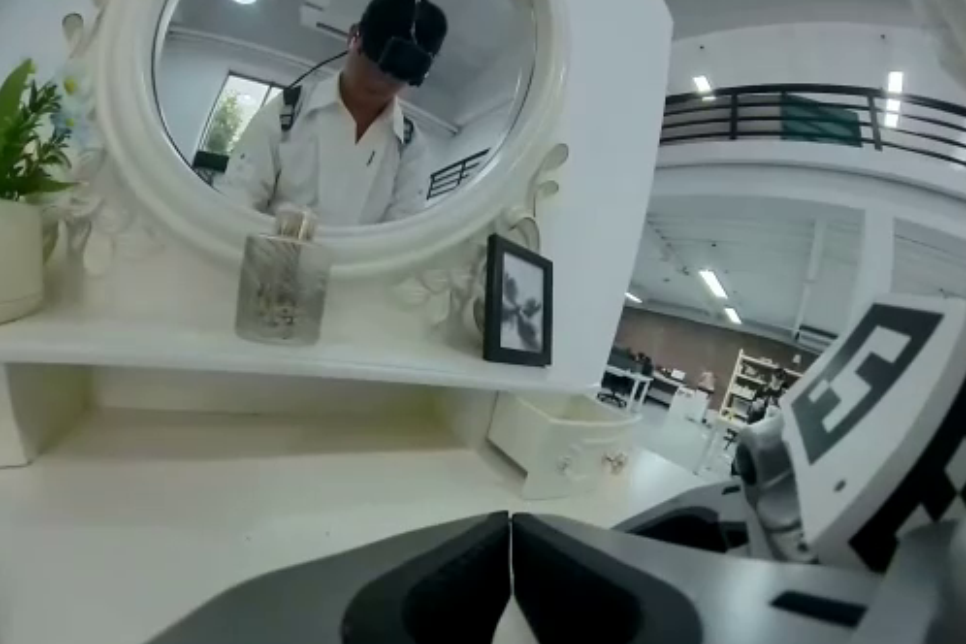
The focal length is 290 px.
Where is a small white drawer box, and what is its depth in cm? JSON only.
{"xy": [567, 443], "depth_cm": 24.1}
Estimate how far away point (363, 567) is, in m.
0.063
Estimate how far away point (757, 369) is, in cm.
435.2
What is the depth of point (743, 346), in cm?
446.1
